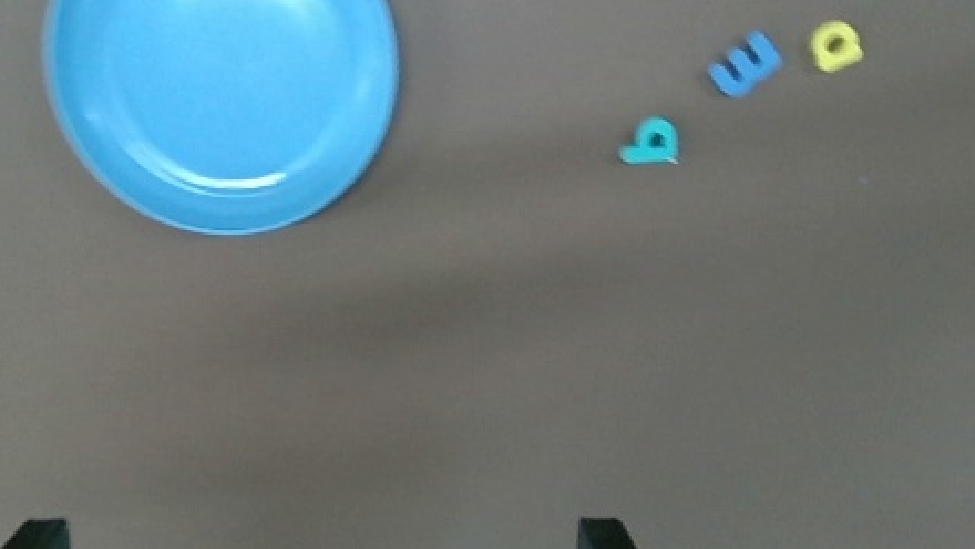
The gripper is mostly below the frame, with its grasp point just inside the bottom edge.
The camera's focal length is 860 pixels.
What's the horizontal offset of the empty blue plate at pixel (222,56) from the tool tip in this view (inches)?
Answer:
Left 3.2 in.
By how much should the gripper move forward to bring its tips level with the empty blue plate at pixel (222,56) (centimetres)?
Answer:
34.7 cm.
